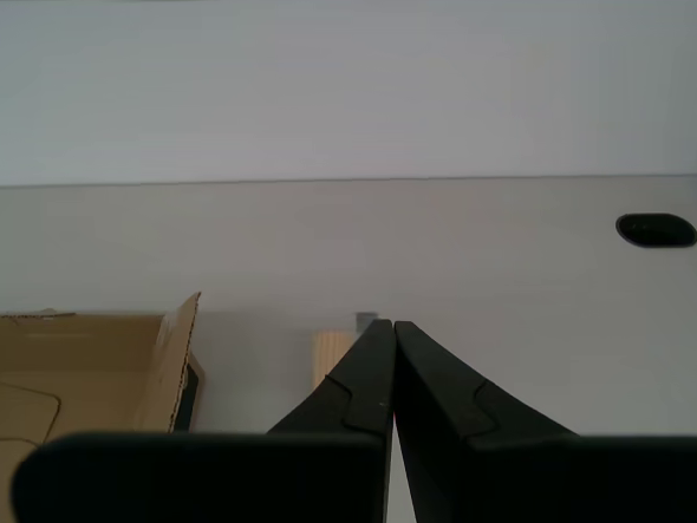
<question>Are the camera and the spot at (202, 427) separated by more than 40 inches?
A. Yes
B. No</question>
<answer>B. No</answer>
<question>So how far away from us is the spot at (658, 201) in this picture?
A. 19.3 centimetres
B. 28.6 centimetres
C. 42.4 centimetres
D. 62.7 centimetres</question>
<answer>D. 62.7 centimetres</answer>
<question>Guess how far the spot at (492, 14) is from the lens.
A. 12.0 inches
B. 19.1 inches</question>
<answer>B. 19.1 inches</answer>
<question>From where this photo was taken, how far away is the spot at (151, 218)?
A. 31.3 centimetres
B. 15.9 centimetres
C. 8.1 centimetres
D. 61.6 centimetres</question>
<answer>D. 61.6 centimetres</answer>
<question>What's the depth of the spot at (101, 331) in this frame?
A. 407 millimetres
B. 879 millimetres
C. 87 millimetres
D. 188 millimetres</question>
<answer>A. 407 millimetres</answer>
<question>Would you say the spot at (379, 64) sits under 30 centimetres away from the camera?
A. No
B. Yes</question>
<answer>A. No</answer>
